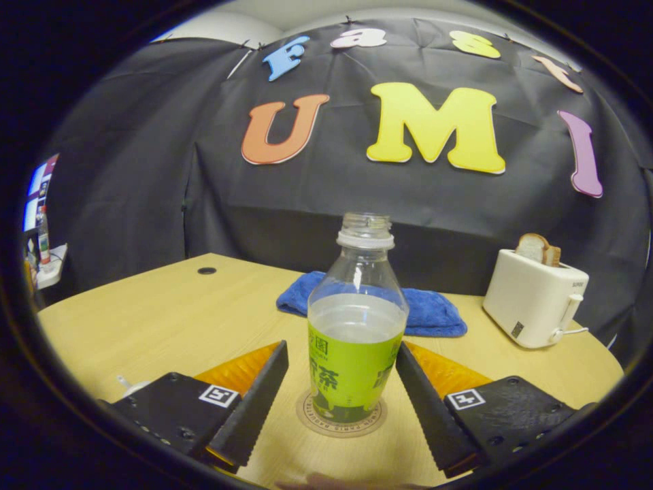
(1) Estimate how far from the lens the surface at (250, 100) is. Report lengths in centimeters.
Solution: roughly 73.7 centimeters
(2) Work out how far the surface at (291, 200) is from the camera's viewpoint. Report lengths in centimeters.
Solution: roughly 64.4 centimeters
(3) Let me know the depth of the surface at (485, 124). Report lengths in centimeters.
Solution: roughly 36.1 centimeters
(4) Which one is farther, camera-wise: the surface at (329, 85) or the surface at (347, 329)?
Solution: the surface at (329, 85)
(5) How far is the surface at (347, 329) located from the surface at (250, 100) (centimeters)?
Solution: roughly 108.0 centimeters
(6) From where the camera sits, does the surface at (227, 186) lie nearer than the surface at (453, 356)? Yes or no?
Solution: no
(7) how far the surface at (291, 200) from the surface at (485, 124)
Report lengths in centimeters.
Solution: roughly 61.2 centimeters
